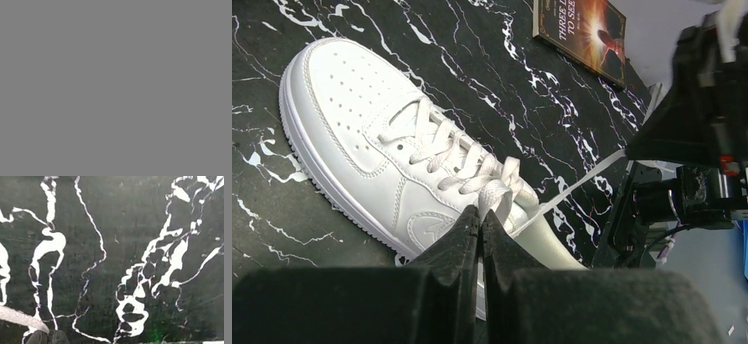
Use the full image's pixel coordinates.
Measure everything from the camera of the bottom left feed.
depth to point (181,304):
11.4 in.
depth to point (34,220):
9.1 in.
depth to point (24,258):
9.7 in.
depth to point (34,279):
10.1 in.
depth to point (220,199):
9.5 in.
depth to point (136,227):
9.6 in.
